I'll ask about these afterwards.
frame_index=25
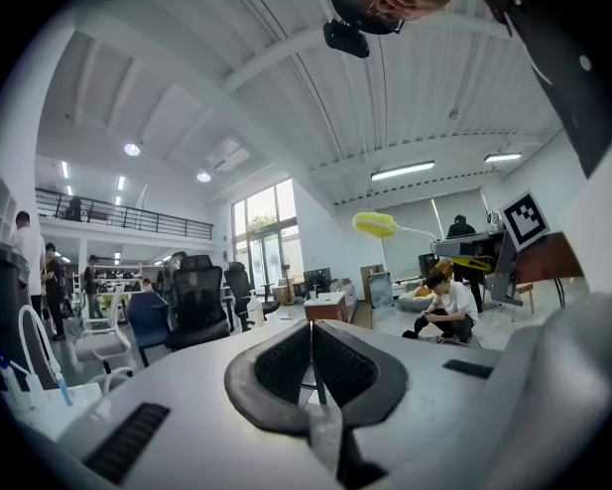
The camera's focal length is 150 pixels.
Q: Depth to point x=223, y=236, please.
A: 6.18 m
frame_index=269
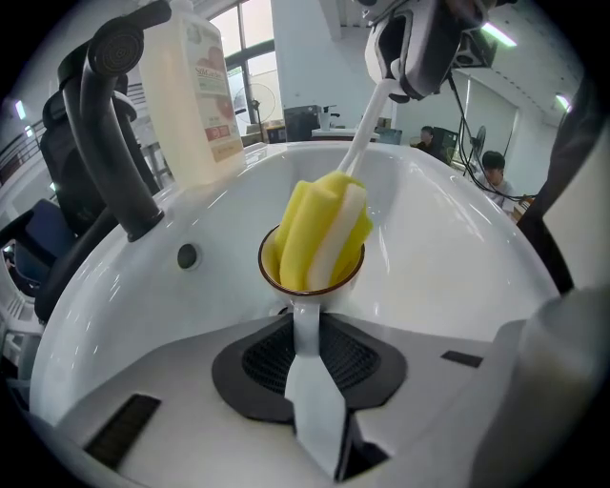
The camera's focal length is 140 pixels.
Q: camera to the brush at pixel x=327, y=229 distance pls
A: 0.09 m
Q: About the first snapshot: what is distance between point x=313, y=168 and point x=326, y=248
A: 2.42 m
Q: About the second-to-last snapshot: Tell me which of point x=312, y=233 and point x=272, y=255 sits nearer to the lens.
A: point x=312, y=233
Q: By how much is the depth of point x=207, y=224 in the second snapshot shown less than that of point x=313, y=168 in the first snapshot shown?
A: 2.38 m
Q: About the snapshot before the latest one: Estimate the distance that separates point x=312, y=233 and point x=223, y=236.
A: 4.17 m
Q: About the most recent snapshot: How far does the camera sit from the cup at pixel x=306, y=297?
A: 0.10 m
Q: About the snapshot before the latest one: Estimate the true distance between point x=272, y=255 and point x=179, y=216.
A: 4.27 m
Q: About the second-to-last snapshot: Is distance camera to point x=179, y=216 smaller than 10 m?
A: yes
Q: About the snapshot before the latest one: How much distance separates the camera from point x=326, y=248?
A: 4.36 m
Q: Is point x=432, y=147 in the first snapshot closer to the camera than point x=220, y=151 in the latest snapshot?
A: no
